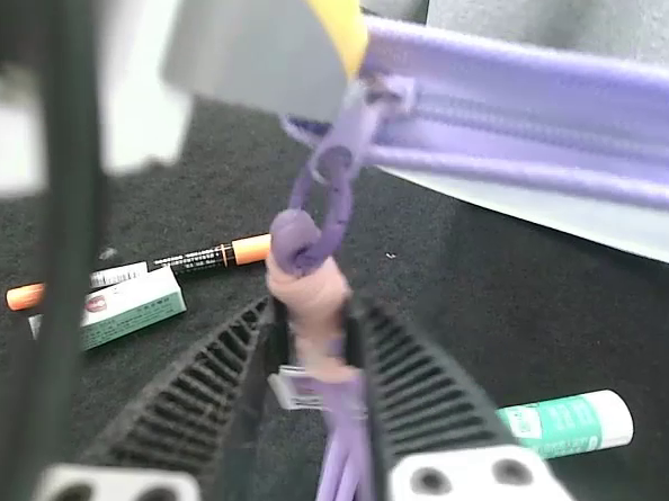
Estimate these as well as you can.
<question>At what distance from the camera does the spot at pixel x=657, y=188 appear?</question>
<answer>9.9 centimetres</answer>
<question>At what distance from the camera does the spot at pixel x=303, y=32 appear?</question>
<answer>6.4 centimetres</answer>
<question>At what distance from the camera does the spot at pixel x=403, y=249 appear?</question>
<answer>26.8 centimetres</answer>
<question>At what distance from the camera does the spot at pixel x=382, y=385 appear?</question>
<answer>9.7 centimetres</answer>
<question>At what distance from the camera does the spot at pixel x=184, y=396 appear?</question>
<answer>9.1 centimetres</answer>
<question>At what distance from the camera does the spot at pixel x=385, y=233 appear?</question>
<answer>27.6 centimetres</answer>
